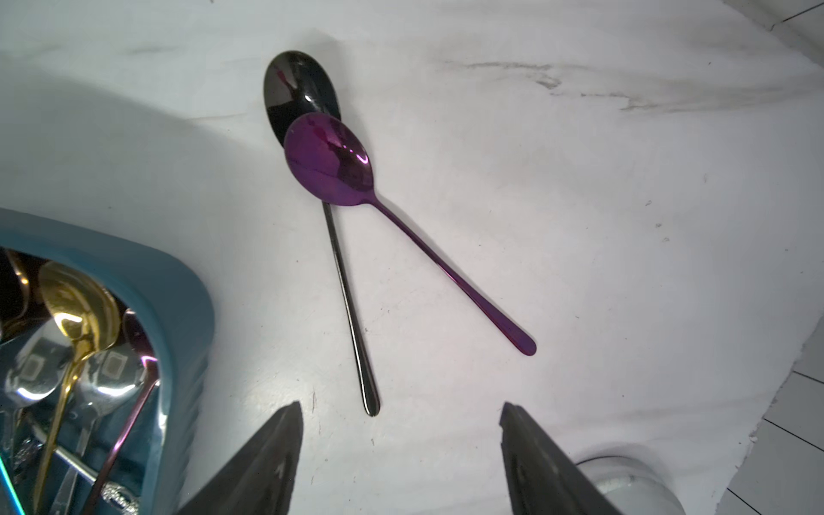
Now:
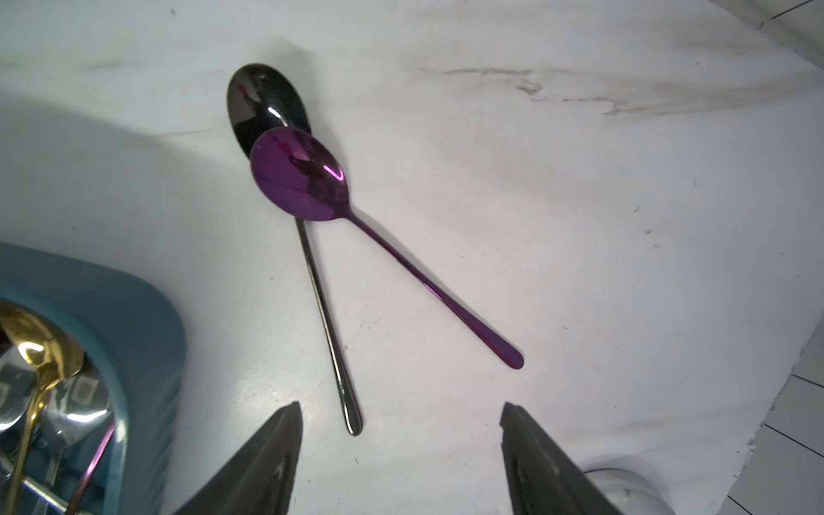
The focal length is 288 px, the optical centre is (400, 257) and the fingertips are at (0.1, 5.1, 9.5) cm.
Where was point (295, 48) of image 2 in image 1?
[327, 38]
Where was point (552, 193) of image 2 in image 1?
[568, 185]
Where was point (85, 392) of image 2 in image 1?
[115, 366]
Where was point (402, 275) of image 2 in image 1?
[422, 261]
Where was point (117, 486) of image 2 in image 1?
[157, 460]
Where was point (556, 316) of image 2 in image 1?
[568, 305]
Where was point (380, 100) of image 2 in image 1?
[406, 90]
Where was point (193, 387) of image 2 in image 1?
[219, 364]
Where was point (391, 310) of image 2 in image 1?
[410, 295]
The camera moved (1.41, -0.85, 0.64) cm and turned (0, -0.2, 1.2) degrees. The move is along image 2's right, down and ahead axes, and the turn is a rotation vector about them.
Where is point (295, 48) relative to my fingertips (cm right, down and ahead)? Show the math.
Match in image 1: (327, 38)
Lens distortion: small
Corrected for the turn = (327, 38) rotated by (0, 0.2, -1.2) degrees = (324, 40)
Parallax in x = 324 − 295 = 29 px
Pixels from centre = 324 − 400 = -76 px
Depth = (focal length × move right − pixels from centre × move ahead) / parallax = (288 × 1.41 − (-76) × 0.64) / 29 = (406.08 − (-48.64)) / 29 = 454.72 / 29 = 15.7 cm
Right of the camera ≈ -5.7 cm
Down from the camera ≈ -10.6 cm
From the fingertips = (right, down, depth) − fingertips = (-5.7, -10.6, 15.7) − (0.1, 5.1, 9.5) = (-5.8, -15.7, 6.2) cm
Between the fingers? no
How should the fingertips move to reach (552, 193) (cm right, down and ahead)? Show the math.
Match in image 1: (568, 185)
Lens distortion: small
Corrected for the turn = (568, 185) rotated by (0, 0.2, -1.2) degrees = (568, 181)
Parallax in x = 568 − 552 = 16 px
Pixels from centre = 568 − 400 = 168 px
Depth = (focal length × move right − pixels from centre × move ahead) / parallax = (288 × 1.41 − 168 × 0.64) / 16 = (406.08 − 107.52) / 16 = 298.56 / 16 = 18.7 cm
Right of the camera ≈ 10.0 cm
Down from the camera ≈ -3.9 cm
From the fingertips = (right, down, depth) − fingertips = (10.0, -3.9, 18.7) − (0.1, 5.1, 9.5) = (9.9, -9.0, 9.2) cm
Between the fingers? no
